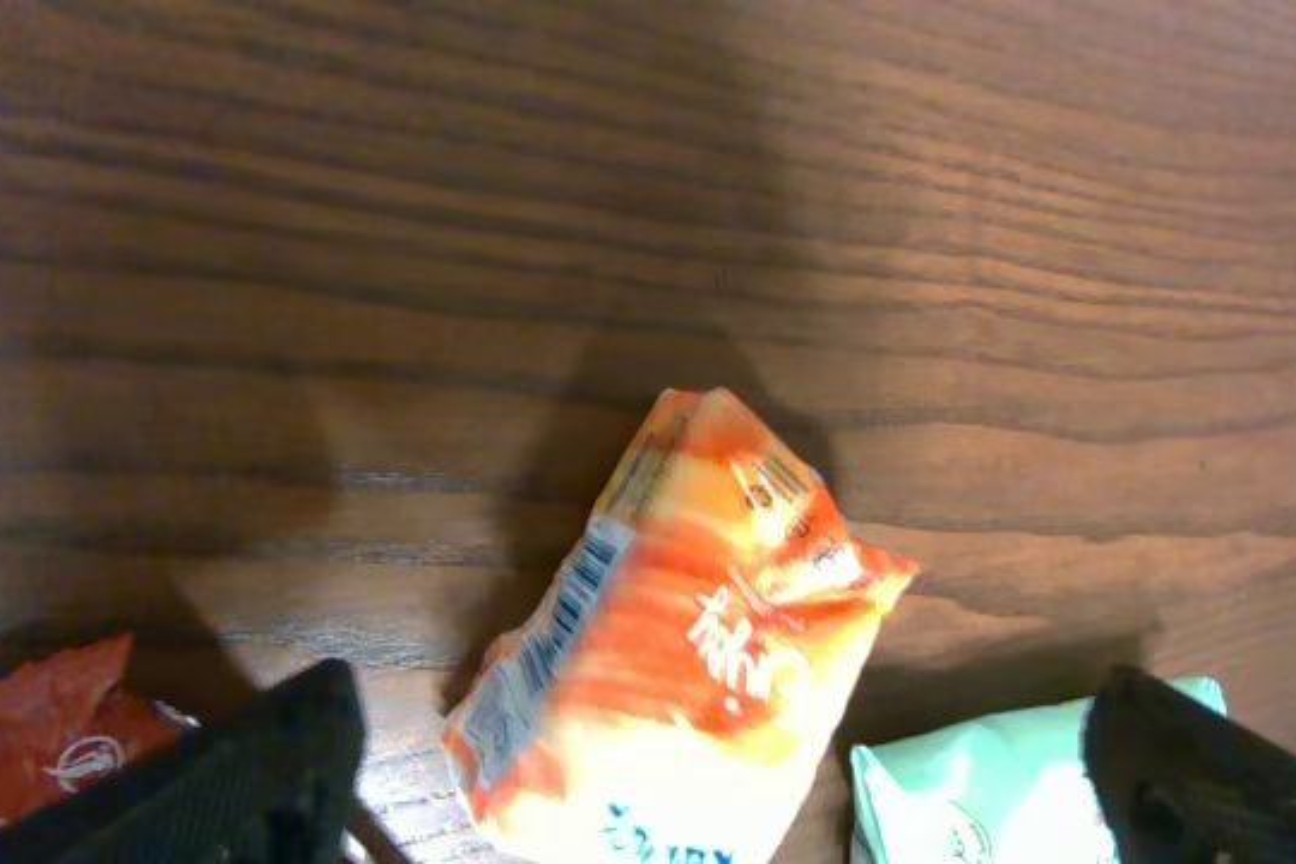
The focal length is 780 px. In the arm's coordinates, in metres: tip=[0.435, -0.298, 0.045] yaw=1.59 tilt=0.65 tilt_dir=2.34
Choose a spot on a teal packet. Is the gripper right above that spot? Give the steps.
Teal packet: pixel (970, 793)
Spot straight below the gripper: (648, 664)
Gap right in the picture ≈ 0.074 m
Gap up in the picture ≈ -0.039 m
Picture right, in the arm's axes = (cos(yaw), sin(yaw)) = (cos(1.59), sin(1.59)) = (-0.019, 1.000)
Picture up, in the arm's axes = (-sin(yaw), cos(yaw)) = (-1.000, -0.019)
Move = gap right × picture right + gap up × picture up = 0.074 × (-0.019, 1.000) + (-0.039) × (-1.000, -0.019) = (0.038, 0.075) m
Target = tip + move = (0.435, -0.298) + (0.038, 0.075) = (0.473, -0.223) m
Distance to move = √(0.038² + 0.075²) = 0.084 m
Lined up (within 0.02 m)? 0.084 ≥ 0.02, so no
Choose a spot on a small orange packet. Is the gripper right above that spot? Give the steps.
Small orange packet: pixel (642, 723)
Spot straight below the gripper: (648, 664)
Gap right in the picture ≈ -0.001 m
Gap up in the picture ≈ -0.008 m
Picture right, in the arm's axes = (cos(yaw), sin(yaw)) = (cos(1.59), sin(1.59)) = (-0.019, 1.000)
Picture up, in the arm's axes = (-sin(yaw), cos(yaw)) = (-1.000, -0.019)
Move = gap right × picture right + gap up × picture up = -0.001 × (-0.019, 1.000) + (-0.008) × (-1.000, -0.019) = (0.008, -0.001) m
Target = tip + move = (0.435, -0.298) + (0.008, -0.001) = (0.443, -0.299) m
Distance to move = √(0.008² + (-0.001)²) = 0.008 m
Lined up (within 0.02 m)? 0.008 < 0.02, so yes
